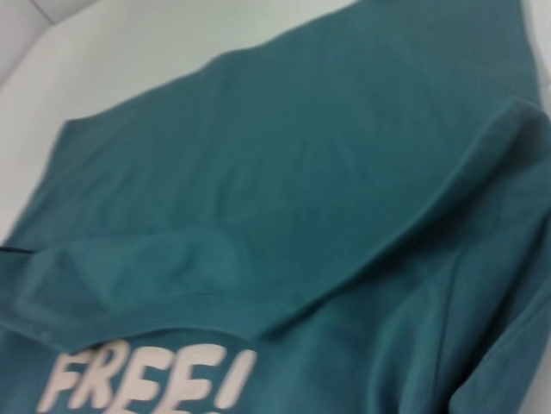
[request] For this image, determine the depth of the spot at (521,241). [cm] Tell me briefly.
[reply] Around 25.9cm.
[request] Could you estimate how far the spot at (448,213) is from the camera, in cm? Tell me briefly.
[reply] Roughly 28.7cm from the viewpoint.
[request] Of the two, the spot at (295,92) and the spot at (467,175), which is closest to the camera? Answer in a sentence.
[reply] The closer one is the spot at (467,175).
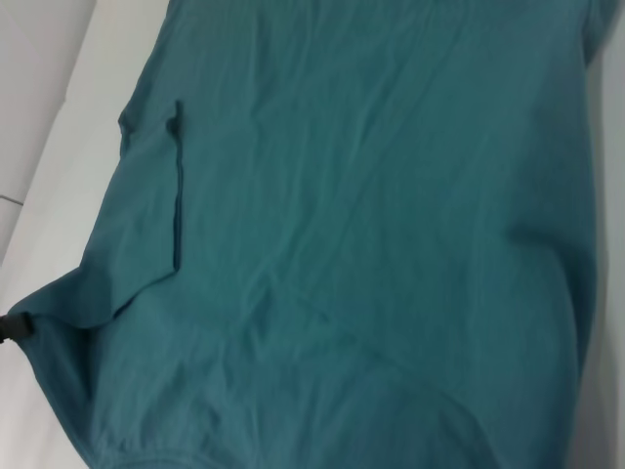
[request] For this image, determine the depth of the spot at (458,106). [cm] Tell me briefly.
[reply] Around 27.7cm.
[request] Could you estimate how far the spot at (157,135) is from the camera, in cm? Tell me briefly.
[reply] Roughly 52.6cm from the viewpoint.
[request] Of the two, the spot at (67,127) and the spot at (117,300), which is closest to the camera? Answer in a sentence.
[reply] The closer one is the spot at (117,300).
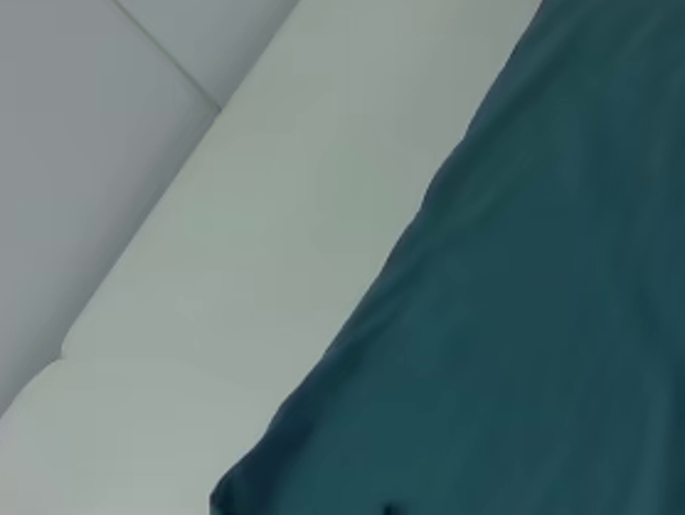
[request] For this image, determine the depth of the spot at (343,195). [cm] Tell me briefly.
[reply] Around 75.8cm.
[request] Could you estimate how far the spot at (395,464) is from the camera, in cm? Tell me briefly.
[reply] Roughly 53.5cm from the viewpoint.
[request] Of the two, the spot at (462,112) and the spot at (195,237), which is closest to the camera? Answer in a sentence.
[reply] The closer one is the spot at (462,112).
